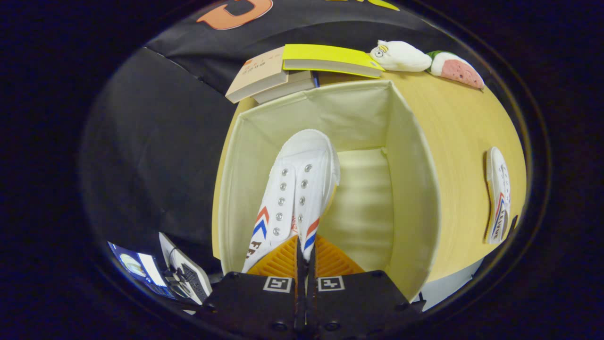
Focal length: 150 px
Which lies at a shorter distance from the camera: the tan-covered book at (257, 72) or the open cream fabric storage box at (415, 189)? The open cream fabric storage box
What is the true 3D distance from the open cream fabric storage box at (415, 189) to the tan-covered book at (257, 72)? About 39.1 centimetres
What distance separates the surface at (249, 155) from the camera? About 17.3 centimetres
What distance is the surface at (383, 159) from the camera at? About 23.7 centimetres
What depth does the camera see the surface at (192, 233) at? About 58.2 centimetres
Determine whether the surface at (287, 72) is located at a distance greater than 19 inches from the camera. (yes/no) No
